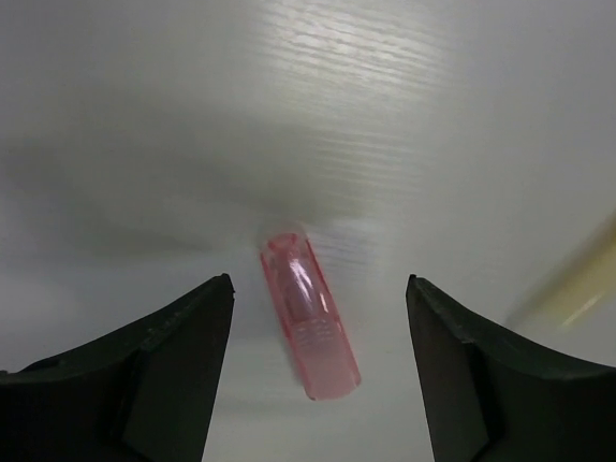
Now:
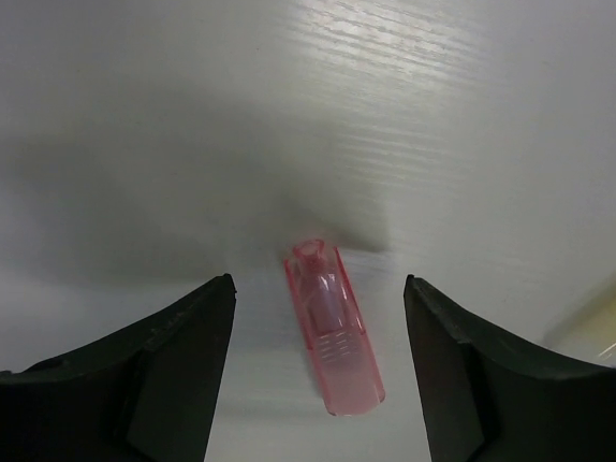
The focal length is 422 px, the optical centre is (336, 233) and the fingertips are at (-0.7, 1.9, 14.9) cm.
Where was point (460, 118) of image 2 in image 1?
[415, 119]
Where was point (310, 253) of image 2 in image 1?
[284, 246]
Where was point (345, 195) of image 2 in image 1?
[313, 191]
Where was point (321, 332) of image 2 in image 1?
[298, 320]
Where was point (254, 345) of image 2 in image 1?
[236, 335]
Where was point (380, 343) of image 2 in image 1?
[352, 329]
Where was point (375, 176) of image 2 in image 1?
[340, 174]
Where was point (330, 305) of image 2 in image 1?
[305, 295]
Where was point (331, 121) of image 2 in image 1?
[297, 125]
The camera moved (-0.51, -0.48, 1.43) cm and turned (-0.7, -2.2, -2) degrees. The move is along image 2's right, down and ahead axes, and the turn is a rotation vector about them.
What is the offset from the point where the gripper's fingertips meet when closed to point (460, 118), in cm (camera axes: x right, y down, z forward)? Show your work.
Same point in image 1: (415, 119)
Lens distortion: small
With the camera's turn undone = (415, 119) rotated by (0.7, 2.2, 2) degrees = (436, 116)
Parallax in x = 436 - 460 = -24 px
Pixels from centre = 436 - 336 = 100 px
Depth = (focal length * move right - pixels from centre * move ahead) / parallax = (422 * (-0.51) - 100 * 1.43) / (-24) = (-215.22 - 143) / (-24) = -358.22 / (-24) = 14.9 cm
Right of the camera = (x - centre x) * depth / focal length = (460 - 336) * 14.9 / 422 = 4.4 cm
Down from the camera = (y - centre y) * depth / focal length = (118 - 233) * 14.9 / 422 = -4.1 cm
Offset = (right, down, depth) - fingertips = (4.4, -4.1, 14.9) - (-0.7, 1.9, 14.9) = (5.1, -6.0, 0.0) cm
Between the fingers? no
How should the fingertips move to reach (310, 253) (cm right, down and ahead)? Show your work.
Same point in image 1: (284, 246)
Lens distortion: small
With the camera's turn undone = (284, 246) rotated by (0.7, 2.2, 2) degrees = (300, 239)
Parallax in y = 239 - 253 = -14 px
Pixels from centre = 239 - 233 = 6 px
Depth = (focal length * move down - pixels from centre * move ahead) / parallax = (422 * (-0.48) - 6 * 1.43) / (-14) = (-202.56 - 8.58) / (-14) = -211.14 / (-14) = 15.1 cm
Right of the camera = (x - centre x) * depth / focal length = (310 - 336) * 15.1 / 422 = -0.9 cm
Down from the camera = (y - centre y) * depth / focal length = (253 - 233) * 15.1 / 422 = 0.7 cm
Offset = (right, down, depth) - fingertips = (-0.9, 0.7, 15.1) - (-0.7, 1.9, 14.9) = (-0.2, -1.2, 0.2) cm
Between the fingers? maybe
